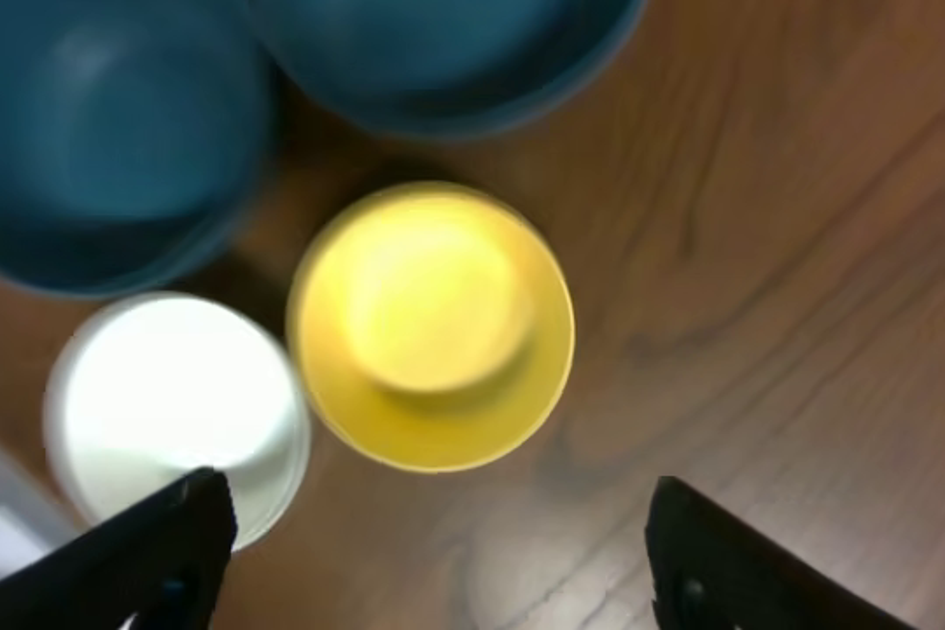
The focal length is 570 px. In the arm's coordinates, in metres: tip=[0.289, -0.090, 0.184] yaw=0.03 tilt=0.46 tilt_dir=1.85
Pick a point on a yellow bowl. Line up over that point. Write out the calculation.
Yellow bowl: pixel (429, 328)
Where the gripper would land: (481, 390)
Gap right in the image ≈ -0.027 m
Gap up in the image ≈ 0.031 m
Image right, in the arm's axes = (cos(yaw), sin(yaw)) = (cos(0.03), sin(0.03)) = (1.000, 0.030)
Image up, in the arm's axes = (-sin(yaw), cos(yaw)) = (-0.030, 1.000)
Move = gap right × image right + gap up × image up = -0.027 × (1.000, 0.030) + 0.031 × (-0.030, 1.000) = (-0.028, 0.030) m
Target = tip + move = (0.289, -0.090) + (-0.028, 0.030) = (0.261, -0.060) m
Length of the move = √((-0.028)² + 0.030²) = 0.041 m
Lined up before moving (within 0.02 m)? 0.041 ≥ 0.02, so no
